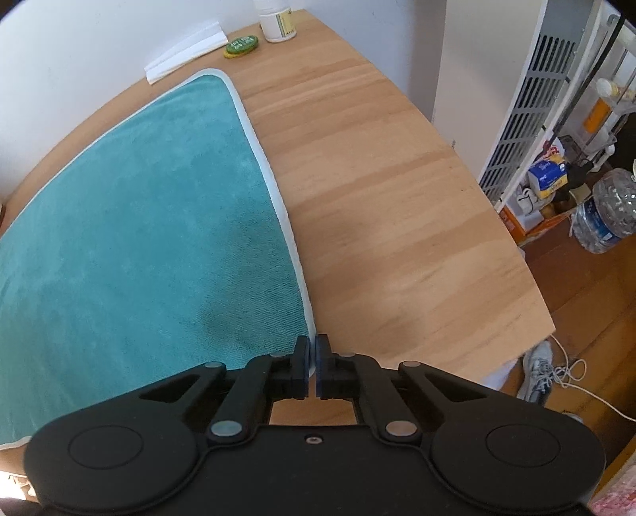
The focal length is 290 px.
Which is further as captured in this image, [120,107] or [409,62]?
[409,62]

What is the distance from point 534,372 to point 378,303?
83.1 centimetres

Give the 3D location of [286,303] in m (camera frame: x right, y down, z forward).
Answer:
(-0.013, 0.018, 0.161)

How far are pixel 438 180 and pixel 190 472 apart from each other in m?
0.193

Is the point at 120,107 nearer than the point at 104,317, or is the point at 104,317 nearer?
the point at 104,317

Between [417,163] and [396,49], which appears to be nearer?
[417,163]

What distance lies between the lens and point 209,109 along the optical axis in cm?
23.1

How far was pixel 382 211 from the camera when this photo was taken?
170mm

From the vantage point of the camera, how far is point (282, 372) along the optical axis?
9.4 centimetres

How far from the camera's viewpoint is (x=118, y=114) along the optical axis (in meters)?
0.277

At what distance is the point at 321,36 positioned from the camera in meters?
0.254

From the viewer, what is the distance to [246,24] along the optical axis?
0.296 meters

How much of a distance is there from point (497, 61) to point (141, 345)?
461mm

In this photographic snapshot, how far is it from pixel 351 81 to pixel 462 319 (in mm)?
210

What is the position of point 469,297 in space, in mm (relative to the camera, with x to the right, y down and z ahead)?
(88, 14, 145)

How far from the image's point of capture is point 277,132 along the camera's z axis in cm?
20.4

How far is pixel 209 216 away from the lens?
18.8 centimetres

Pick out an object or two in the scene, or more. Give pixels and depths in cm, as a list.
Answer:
- white bottle [278, 24]: 24.7 cm
